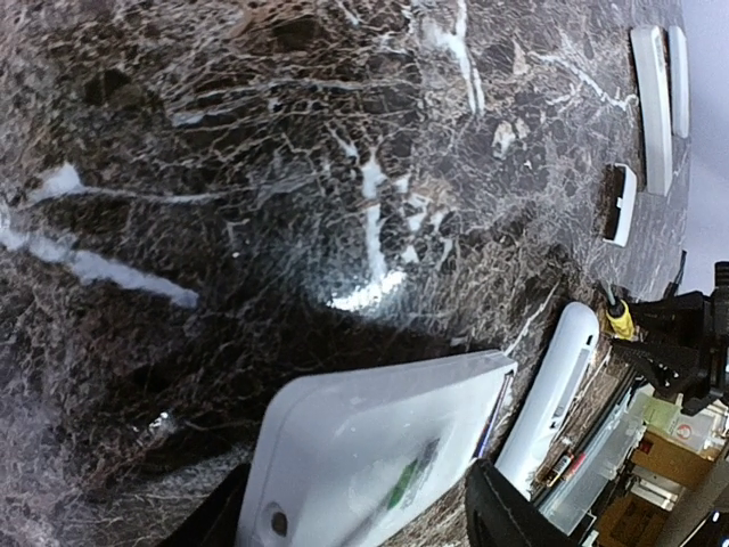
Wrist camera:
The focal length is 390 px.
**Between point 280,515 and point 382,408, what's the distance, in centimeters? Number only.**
2.8

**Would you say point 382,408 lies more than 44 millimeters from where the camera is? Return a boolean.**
True

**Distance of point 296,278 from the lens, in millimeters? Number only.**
102

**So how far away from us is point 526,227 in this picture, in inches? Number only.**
6.4

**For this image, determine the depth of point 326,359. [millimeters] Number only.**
114

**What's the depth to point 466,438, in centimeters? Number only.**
12.8

